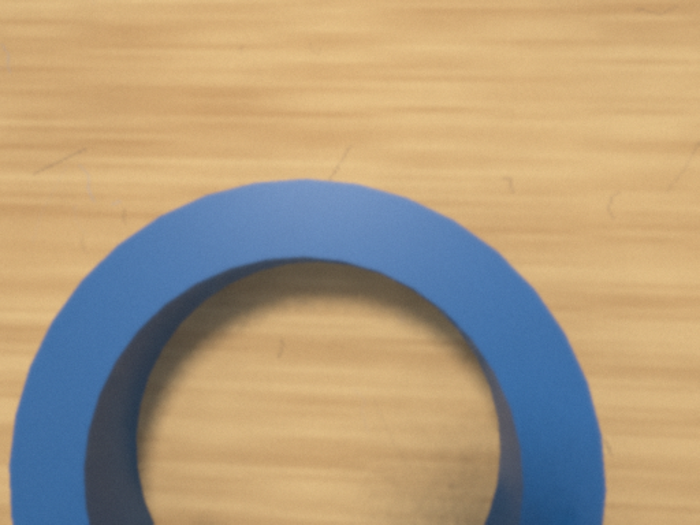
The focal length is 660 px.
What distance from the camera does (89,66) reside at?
143mm

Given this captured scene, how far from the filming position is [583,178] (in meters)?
0.136

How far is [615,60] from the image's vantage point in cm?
13.6

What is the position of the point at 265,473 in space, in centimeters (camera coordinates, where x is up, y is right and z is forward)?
(-4.4, -1.8, 13.8)

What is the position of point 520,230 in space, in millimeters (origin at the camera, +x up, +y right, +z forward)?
(7, 35, 136)

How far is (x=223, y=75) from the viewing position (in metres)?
0.141

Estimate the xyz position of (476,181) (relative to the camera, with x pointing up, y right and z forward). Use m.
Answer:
(0.017, 0.026, 0.137)

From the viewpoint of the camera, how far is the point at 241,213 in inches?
4.55

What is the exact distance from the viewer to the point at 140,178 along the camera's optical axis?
5.58 inches

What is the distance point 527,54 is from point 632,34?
2.2cm

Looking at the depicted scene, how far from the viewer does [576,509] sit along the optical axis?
4.33 inches

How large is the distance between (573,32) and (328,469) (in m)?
0.104

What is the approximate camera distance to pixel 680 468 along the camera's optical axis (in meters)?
0.132

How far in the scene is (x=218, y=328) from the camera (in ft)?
0.457

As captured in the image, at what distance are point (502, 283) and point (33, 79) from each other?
0.359 ft

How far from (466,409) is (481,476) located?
1.4 centimetres

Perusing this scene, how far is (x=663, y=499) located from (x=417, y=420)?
5.1cm
